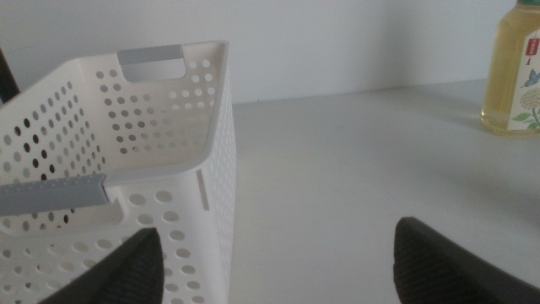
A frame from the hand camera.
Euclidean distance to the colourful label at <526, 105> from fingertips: 44.3cm
